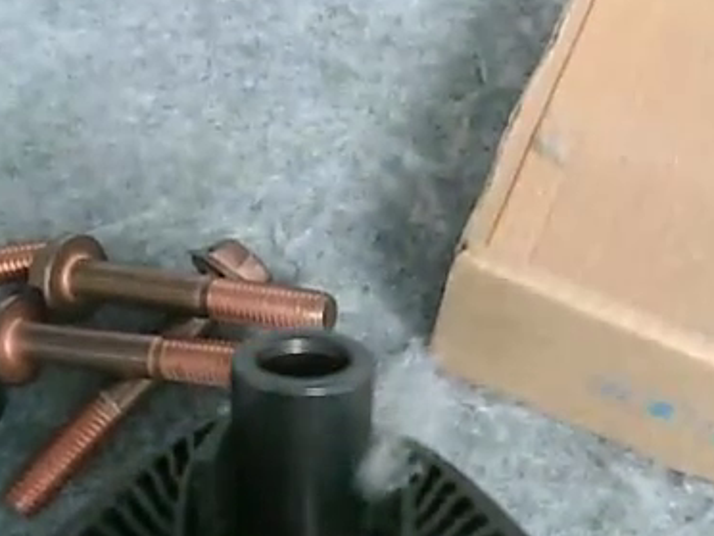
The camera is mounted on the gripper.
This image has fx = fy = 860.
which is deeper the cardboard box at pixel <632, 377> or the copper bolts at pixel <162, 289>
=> The copper bolts
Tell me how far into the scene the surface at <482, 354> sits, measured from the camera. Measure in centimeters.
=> 18 centimeters
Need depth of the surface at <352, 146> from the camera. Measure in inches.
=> 9 inches
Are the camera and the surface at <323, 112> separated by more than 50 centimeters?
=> No
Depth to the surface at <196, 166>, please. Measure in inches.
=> 9 inches
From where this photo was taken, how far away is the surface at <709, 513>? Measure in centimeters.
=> 18 centimeters
